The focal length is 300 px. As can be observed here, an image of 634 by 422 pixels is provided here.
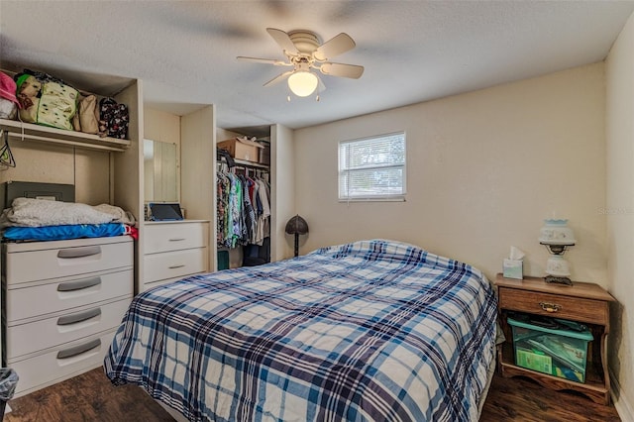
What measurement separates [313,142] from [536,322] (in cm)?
286

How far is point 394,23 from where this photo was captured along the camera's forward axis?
1682 mm

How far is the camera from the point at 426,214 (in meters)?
2.96

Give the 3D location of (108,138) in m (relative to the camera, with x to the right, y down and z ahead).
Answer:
(-1.73, -0.60, 2.47)

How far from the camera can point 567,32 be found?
1.77 meters

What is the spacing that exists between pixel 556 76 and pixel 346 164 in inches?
78.9

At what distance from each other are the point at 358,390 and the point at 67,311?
7.48 feet

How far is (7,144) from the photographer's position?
2111 mm

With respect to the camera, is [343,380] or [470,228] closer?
[343,380]

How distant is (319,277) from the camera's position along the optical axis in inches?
84.5

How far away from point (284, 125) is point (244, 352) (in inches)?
123

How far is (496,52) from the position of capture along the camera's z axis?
2.01 meters

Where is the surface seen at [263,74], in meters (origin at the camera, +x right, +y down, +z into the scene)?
(-0.43, -1.09, 2.38)

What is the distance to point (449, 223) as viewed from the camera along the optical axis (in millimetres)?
2816

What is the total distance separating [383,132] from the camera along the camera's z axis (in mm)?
3236

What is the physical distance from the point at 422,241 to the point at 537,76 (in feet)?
5.43

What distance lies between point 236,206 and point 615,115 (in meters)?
3.27

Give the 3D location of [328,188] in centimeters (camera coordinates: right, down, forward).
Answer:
(14, -27, 366)

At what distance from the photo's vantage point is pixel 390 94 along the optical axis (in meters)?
2.76

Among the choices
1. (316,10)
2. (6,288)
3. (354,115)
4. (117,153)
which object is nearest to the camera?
(316,10)

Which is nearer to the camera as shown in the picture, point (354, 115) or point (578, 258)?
point (578, 258)

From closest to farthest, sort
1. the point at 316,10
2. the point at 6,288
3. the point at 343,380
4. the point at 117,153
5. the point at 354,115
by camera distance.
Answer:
the point at 343,380
the point at 316,10
the point at 6,288
the point at 117,153
the point at 354,115
